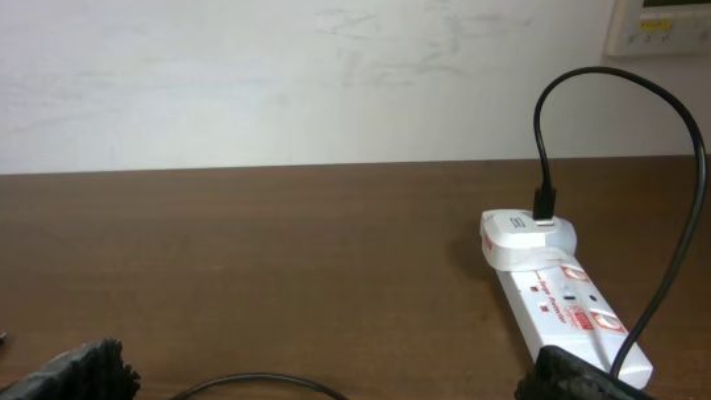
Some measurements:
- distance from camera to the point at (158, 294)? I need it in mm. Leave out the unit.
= 386
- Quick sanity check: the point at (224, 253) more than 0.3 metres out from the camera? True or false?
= true
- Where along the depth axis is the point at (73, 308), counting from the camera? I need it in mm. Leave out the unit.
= 368
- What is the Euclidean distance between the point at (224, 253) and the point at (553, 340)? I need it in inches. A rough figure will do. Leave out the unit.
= 12
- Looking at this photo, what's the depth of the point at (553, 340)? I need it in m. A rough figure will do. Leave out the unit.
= 0.30
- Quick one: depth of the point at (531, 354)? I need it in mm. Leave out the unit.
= 313
